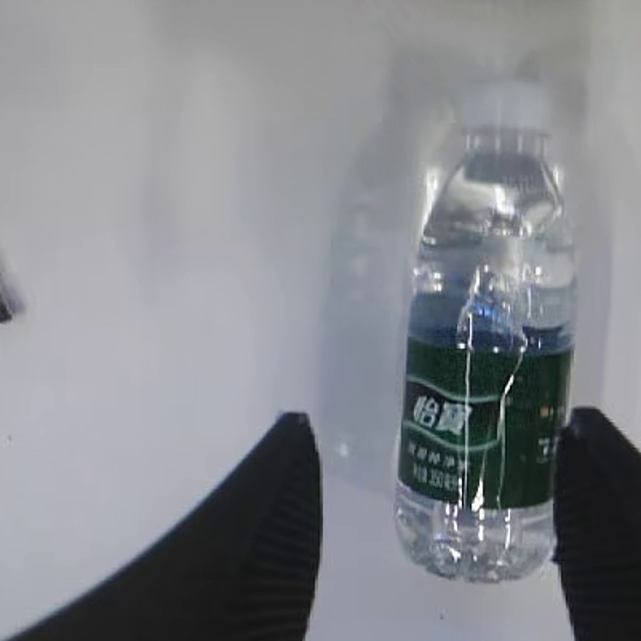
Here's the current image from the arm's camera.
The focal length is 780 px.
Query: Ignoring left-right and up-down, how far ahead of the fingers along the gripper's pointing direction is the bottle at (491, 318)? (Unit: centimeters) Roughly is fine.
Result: 13
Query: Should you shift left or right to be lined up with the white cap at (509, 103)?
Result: right
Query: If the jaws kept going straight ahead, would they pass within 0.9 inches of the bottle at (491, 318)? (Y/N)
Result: N
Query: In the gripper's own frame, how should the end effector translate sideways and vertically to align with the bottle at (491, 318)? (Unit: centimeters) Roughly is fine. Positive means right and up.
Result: 2, -5
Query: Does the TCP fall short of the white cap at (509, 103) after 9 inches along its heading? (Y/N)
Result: N
